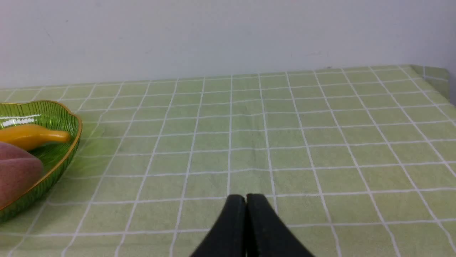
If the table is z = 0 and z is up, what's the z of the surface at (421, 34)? Approx. 49 millimeters
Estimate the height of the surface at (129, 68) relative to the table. Approx. 24 millimeters
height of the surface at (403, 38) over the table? Approx. 45 millimeters
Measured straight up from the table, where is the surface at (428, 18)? Approx. 75 millimeters
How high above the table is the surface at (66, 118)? Approx. 31 millimeters
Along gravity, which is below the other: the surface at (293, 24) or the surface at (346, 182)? The surface at (346, 182)
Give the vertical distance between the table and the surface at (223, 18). Approx. 98 millimeters
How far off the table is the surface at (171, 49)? Approx. 54 millimeters
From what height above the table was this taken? Approx. 243 millimeters
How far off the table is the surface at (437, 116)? Approx. 0 millimeters
